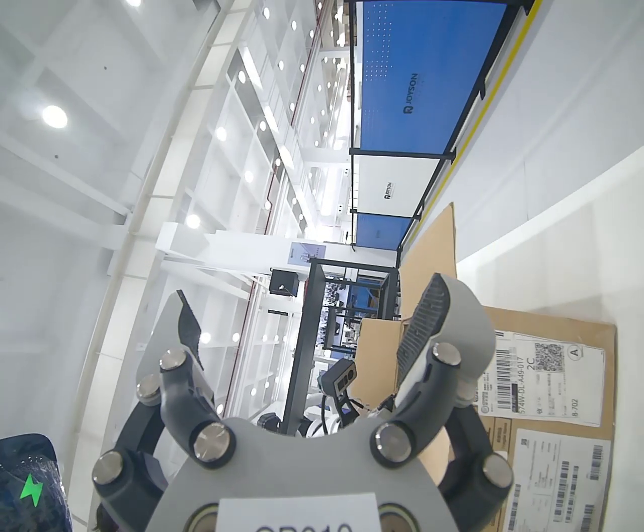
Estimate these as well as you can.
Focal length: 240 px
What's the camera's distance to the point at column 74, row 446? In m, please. The camera is 2.851 m from the point at column 74, row 446.
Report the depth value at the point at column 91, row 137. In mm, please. The depth is 3015 mm.
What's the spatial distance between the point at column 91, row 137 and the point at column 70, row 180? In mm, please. It comes to 654 mm.
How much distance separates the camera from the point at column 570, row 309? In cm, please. That's 28.5 cm.
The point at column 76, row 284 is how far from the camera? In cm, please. The depth is 312.4 cm.
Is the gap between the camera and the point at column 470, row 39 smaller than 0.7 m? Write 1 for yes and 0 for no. 0
